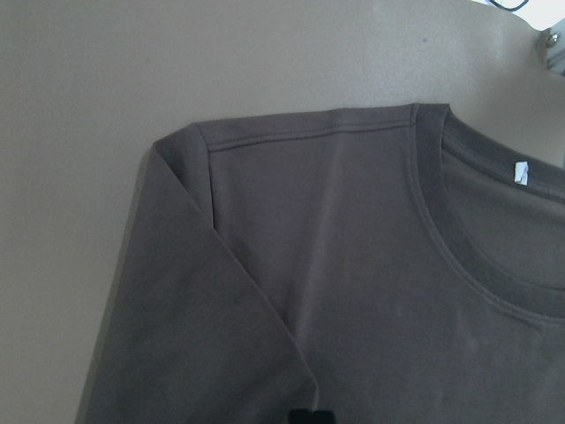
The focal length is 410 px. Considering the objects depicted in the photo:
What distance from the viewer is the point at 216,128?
0.752 feet

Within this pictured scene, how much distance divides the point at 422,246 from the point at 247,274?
0.107m

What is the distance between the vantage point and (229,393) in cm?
19.0

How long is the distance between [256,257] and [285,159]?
0.059m

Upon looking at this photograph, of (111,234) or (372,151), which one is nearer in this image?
(111,234)

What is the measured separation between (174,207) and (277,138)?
0.070 meters

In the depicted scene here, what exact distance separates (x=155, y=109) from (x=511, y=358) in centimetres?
25.4

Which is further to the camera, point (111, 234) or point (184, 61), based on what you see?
point (184, 61)

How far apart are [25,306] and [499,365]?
26.1 cm

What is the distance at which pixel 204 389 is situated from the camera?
0.633 feet

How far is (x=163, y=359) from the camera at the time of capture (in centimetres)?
19.9

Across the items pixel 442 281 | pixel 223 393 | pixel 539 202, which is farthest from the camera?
pixel 539 202

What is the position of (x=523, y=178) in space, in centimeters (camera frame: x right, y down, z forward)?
(15.8, -2.3, 27.0)

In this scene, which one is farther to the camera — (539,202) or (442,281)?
(539,202)

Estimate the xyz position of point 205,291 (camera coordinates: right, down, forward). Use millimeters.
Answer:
(-39, 39, 209)

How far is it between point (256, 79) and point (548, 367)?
0.250m

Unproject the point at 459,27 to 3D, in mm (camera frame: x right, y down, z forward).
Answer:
(120, -126, 278)

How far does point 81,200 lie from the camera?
0.208 metres

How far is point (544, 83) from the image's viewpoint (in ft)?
0.939

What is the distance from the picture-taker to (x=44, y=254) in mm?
200

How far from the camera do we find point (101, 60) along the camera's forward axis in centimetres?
22.1

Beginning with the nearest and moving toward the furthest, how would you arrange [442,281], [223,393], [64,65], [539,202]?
[223,393] < [64,65] < [442,281] < [539,202]

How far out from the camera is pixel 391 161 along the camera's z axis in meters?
0.251
